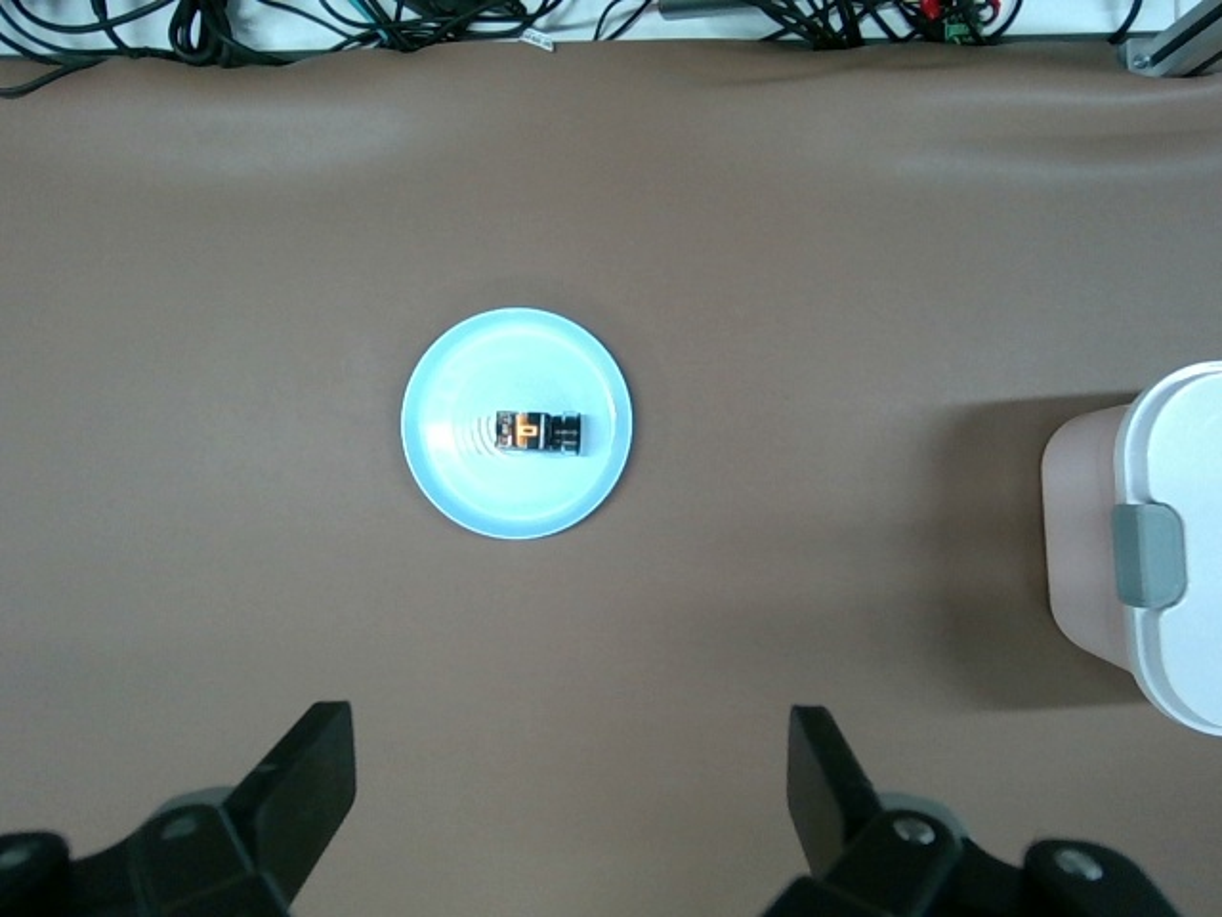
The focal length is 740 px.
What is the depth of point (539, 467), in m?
0.609
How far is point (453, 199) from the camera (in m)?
0.613
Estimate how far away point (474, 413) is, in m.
0.609
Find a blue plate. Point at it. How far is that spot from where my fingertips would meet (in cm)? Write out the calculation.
Where the fingertips would meet: at (570, 746), depth: about 16.4 cm
Blue plate: at (459, 488), depth: about 60.6 cm
Forward = object depth - fingertip depth = 60.6 - 16.4 = 44.2 cm
Right of the fingertips: about -11.9 cm
Down from the fingertips: about -4.5 cm
Straight-line distance = sqrt(forward^2 + right^2 + down^2) = sqrt(44.2^2 + (-11.9)^2 + (-4.5)^2) = 46.0 cm
